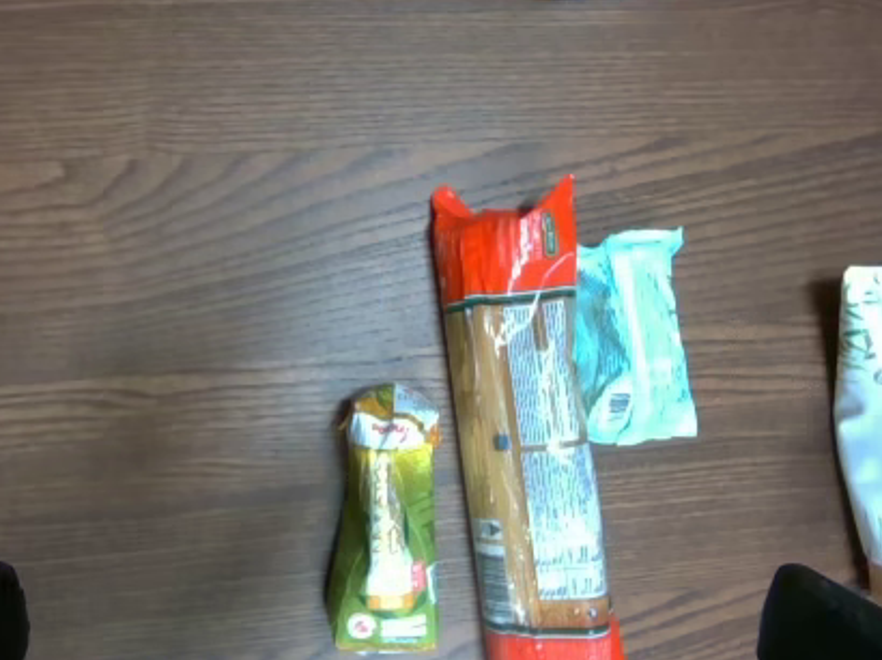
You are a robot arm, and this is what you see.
To bring the tool in line with the packet seen at (504,250), nudge it right.
The packet seen at (504,250) lies ahead of the gripper tips, along the gripper axis, by 28.9cm.
